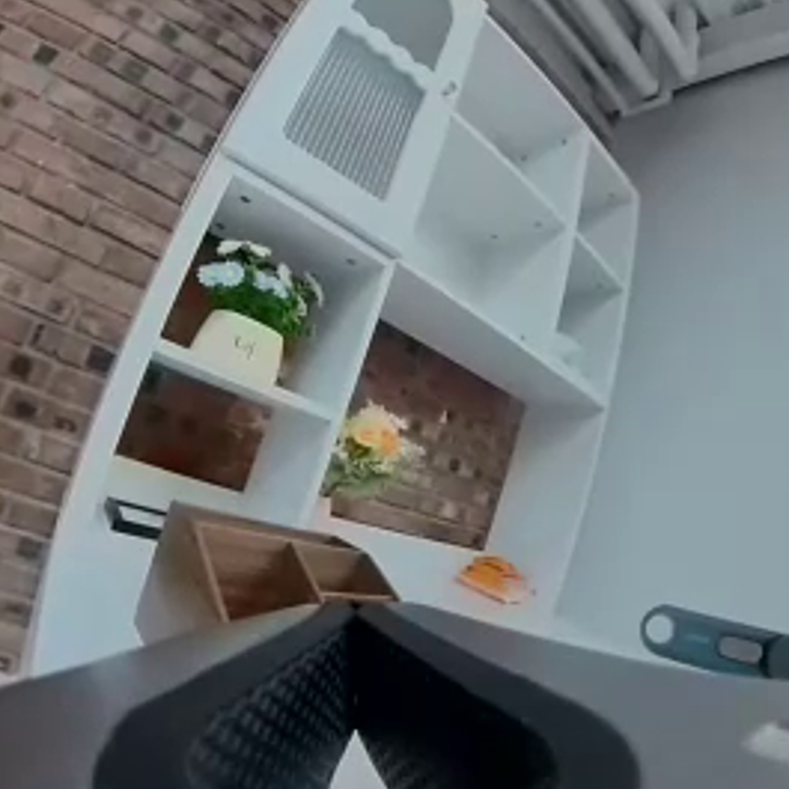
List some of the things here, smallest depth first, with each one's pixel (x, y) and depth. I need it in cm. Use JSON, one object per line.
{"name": "wooden organizer box", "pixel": [206, 567], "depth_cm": 28.8}
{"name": "white desk", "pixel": [111, 567], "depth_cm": 43.5}
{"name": "white flower pot plant", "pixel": [257, 302], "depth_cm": 60.2}
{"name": "yellow flower bouquet", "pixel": [370, 448], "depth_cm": 68.4}
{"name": "orange object", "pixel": [495, 579], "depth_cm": 96.4}

